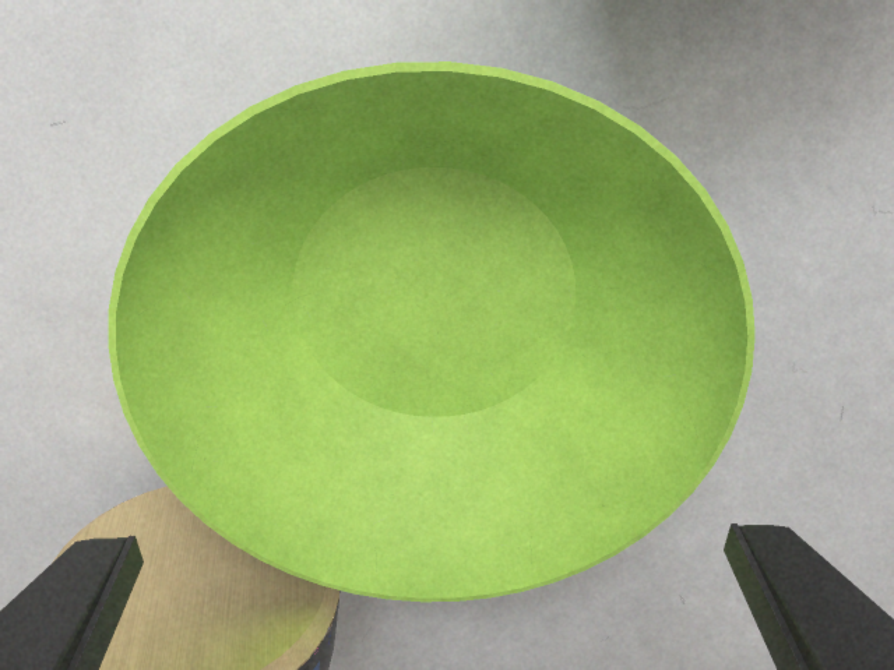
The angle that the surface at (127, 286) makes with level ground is 71 degrees.
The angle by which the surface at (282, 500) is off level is 56 degrees.
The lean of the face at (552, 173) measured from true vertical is 43 degrees.
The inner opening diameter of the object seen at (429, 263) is 5.8 inches.
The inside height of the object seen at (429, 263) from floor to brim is 1.7 inches.
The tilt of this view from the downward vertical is 31 degrees.
